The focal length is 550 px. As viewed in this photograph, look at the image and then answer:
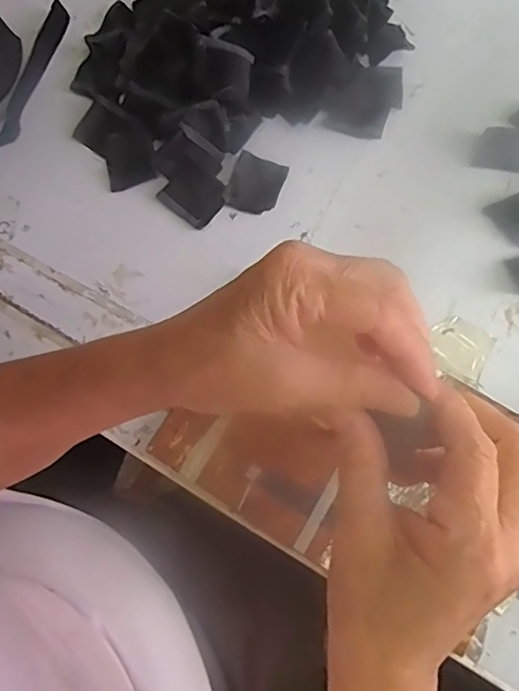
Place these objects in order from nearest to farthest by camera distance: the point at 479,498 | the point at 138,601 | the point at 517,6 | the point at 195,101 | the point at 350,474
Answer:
1. the point at 479,498
2. the point at 350,474
3. the point at 138,601
4. the point at 195,101
5. the point at 517,6

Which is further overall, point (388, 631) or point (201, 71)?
point (201, 71)

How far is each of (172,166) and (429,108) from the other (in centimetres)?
25.2

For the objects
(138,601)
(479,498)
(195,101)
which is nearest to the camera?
(479,498)

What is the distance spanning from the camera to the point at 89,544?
454 millimetres

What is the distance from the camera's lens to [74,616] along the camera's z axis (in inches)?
14.58

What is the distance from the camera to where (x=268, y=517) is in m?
0.44

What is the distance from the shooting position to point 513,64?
531mm

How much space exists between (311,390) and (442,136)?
39.5 cm

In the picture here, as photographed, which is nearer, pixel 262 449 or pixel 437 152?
pixel 262 449

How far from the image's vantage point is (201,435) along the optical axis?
0.45 metres

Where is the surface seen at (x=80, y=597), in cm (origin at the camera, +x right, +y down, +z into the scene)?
(-12.4, 17.1, 39.2)

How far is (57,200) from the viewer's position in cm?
49.5

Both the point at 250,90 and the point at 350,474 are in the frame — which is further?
the point at 250,90

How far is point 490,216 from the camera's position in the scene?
1.633 ft

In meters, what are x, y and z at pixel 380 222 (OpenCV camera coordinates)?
(0.111, -0.116, 0.505)

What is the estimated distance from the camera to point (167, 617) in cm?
43.5

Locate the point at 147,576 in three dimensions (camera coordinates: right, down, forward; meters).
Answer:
(-0.091, 0.183, 0.460)

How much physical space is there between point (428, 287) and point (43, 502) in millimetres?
381

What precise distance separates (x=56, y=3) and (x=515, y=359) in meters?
0.55

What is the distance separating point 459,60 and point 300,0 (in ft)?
0.57

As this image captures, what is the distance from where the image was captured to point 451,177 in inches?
19.95
